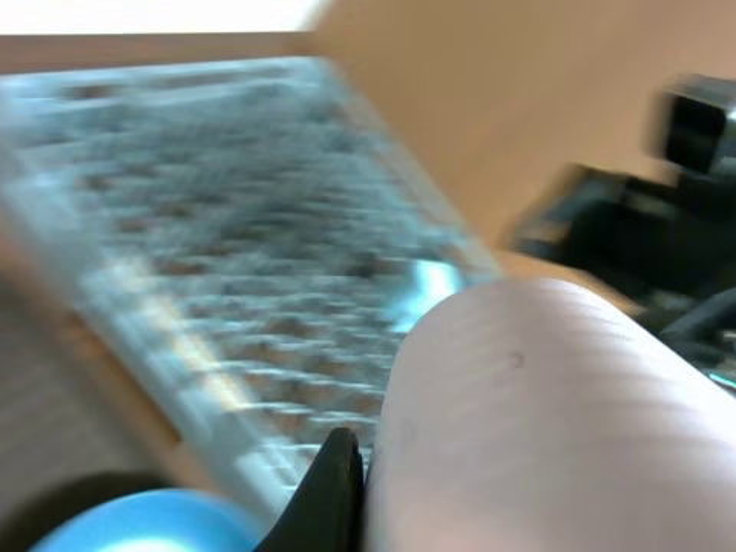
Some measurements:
Would point x=215, y=233 be more than 100cm from the camera in this shot? True or false? Answer: false
depth check: point x=264, y=384 beyond point x=678, y=98? True or false? Answer: true
Which one's further back, point x=115, y=474 or point x=396, y=163? Answer: point x=396, y=163
Distance, point x=396, y=163 to point x=400, y=526? Report lengths in centimetres. Answer: about 73.5cm
Point x=492, y=404 is how far from the camera? Report lengths in centimetres. Answer: about 6.4cm
Need depth of point x=400, y=526 from the camera. Report lengths in centimetres. Answer: about 6.0cm
